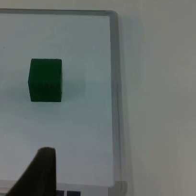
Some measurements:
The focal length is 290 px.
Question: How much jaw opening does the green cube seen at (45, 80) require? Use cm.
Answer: 5.0 centimeters

